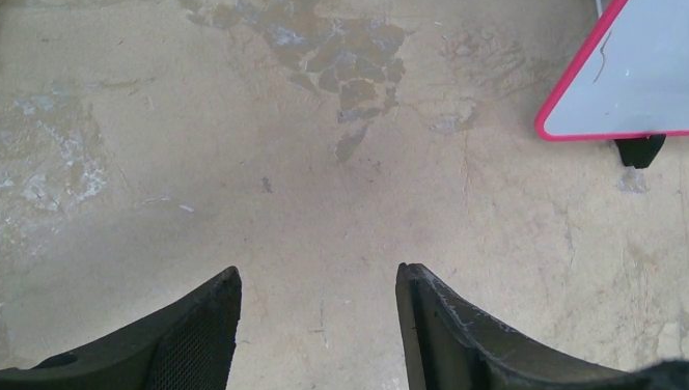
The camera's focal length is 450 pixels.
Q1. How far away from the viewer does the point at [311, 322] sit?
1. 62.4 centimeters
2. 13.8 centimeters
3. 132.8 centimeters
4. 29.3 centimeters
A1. 4.

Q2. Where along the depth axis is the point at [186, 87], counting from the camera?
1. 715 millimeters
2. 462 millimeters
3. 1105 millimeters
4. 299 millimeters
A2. 4.

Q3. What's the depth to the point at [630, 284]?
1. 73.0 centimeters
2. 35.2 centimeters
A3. 2.

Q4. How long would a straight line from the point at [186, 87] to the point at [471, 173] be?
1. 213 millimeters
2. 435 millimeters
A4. 1.

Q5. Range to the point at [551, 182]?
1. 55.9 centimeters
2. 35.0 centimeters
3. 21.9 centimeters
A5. 2.

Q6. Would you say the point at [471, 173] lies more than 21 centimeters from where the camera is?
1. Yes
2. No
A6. 1.

